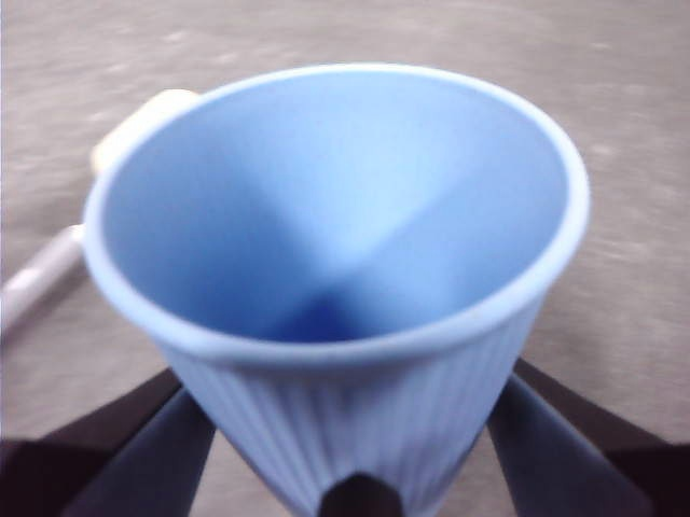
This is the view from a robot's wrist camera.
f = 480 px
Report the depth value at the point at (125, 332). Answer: 256 millimeters
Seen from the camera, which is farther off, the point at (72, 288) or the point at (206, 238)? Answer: the point at (72, 288)
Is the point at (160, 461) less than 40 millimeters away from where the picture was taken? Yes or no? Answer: no
